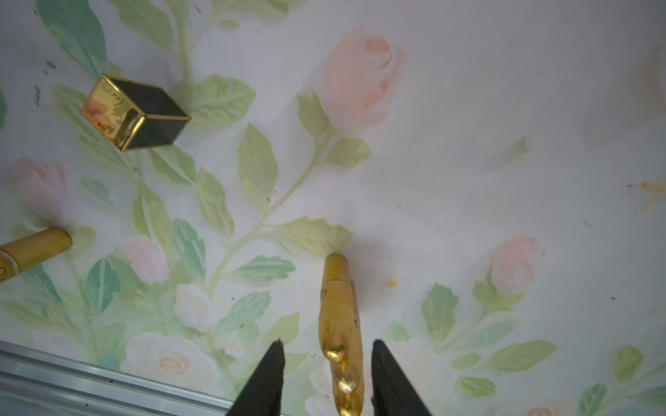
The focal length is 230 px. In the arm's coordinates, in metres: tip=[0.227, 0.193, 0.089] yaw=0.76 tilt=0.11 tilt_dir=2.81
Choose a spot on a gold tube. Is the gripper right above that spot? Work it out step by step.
Gold tube: pixel (336, 312)
Going straight down, the gripper lands at: (331, 294)
Gap right in the picture ≈ 0.003 m
Gap up in the picture ≈ -0.004 m
Picture right, in the arm's axes = (cos(yaw), sin(yaw)) = (cos(0.76), sin(0.76)) = (0.725, 0.689)
Picture up, in the arm's axes = (-sin(yaw), cos(yaw)) = (-0.689, 0.725)
Move = gap right * picture right + gap up * picture up = 0.003 * (0.725, 0.689) + (-0.004) * (-0.689, 0.725) = (0.005, -0.001) m
New position = tip + move = (0.227, 0.193) + (0.005, -0.001) = (0.232, 0.192) m
Distance to move = sqrt(0.005^2 + (-0.001)^2) = 0.005 m
Lined up (within 0.02 m)? 0.005 < 0.02, so yes
